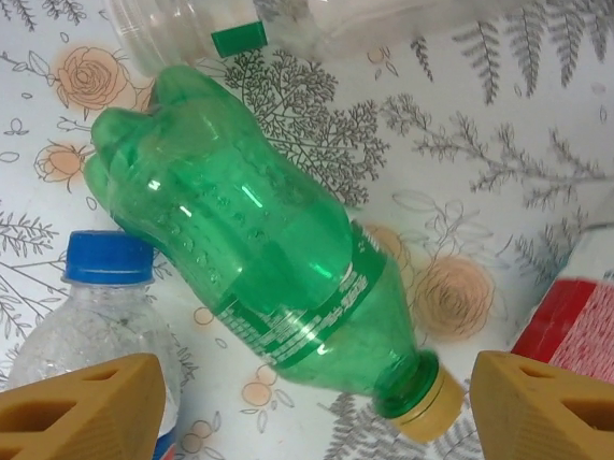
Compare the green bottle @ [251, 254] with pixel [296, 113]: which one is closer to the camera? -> the green bottle @ [251, 254]
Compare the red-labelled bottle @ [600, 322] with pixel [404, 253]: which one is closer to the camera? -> the red-labelled bottle @ [600, 322]
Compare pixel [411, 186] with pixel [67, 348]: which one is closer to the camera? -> pixel [67, 348]
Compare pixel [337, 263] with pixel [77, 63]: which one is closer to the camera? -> pixel [337, 263]
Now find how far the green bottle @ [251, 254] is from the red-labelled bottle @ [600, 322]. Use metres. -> 0.118m
